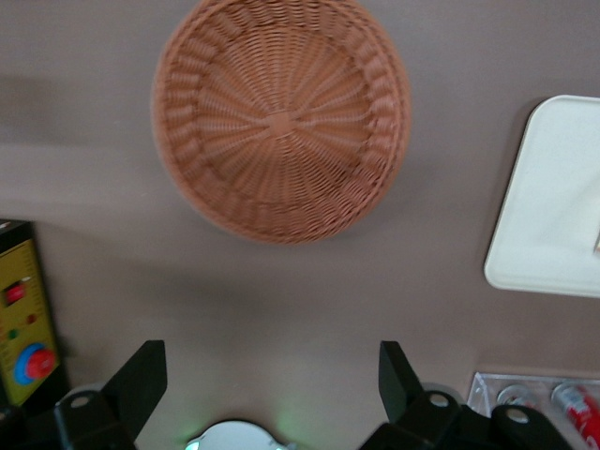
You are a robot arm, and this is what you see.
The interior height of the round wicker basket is 1.9 in.
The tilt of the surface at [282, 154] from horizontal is 1 deg.
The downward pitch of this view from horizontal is 69 deg.
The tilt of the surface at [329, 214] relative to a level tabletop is 57 deg.
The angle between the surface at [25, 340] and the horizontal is 90 deg.
